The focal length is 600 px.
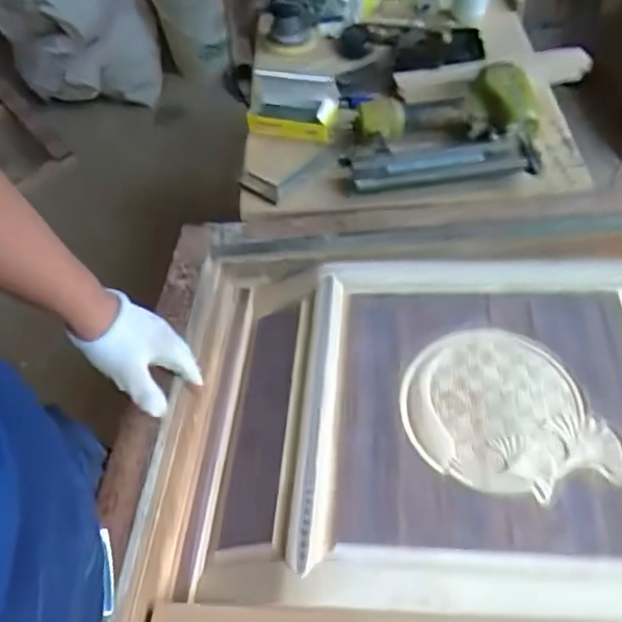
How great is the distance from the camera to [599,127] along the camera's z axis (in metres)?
1.734

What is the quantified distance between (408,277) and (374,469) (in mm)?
259

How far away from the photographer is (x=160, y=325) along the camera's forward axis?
0.575m

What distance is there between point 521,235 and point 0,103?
2207 mm

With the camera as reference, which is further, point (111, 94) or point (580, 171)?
point (111, 94)

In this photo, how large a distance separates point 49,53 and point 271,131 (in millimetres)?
1485

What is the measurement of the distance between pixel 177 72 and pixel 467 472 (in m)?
2.210

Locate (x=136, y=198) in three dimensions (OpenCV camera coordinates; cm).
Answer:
(-54.4, -35.3, 187.2)

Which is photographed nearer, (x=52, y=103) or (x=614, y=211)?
(x=614, y=211)

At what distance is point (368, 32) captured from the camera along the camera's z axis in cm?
103.9

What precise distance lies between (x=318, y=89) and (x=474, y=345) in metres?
0.445

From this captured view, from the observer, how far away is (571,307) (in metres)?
0.699

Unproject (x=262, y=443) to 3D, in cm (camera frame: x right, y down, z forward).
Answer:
(-5.9, 16.2, 73.8)

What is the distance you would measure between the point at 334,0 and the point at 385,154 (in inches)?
16.34

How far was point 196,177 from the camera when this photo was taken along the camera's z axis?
1.760 meters

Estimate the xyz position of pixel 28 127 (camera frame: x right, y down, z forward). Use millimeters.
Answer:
(-961, -626, 2041)

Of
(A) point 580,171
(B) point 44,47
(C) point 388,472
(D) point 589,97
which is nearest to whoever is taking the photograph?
(C) point 388,472

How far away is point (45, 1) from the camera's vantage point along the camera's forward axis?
1873 mm

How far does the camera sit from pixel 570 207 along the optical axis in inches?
28.23

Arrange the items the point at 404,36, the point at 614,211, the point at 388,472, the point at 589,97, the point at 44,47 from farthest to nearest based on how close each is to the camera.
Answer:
the point at 44,47
the point at 589,97
the point at 404,36
the point at 614,211
the point at 388,472

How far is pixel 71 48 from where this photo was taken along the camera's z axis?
1969 mm

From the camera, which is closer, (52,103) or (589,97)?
(589,97)

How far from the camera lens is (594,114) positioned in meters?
1.745
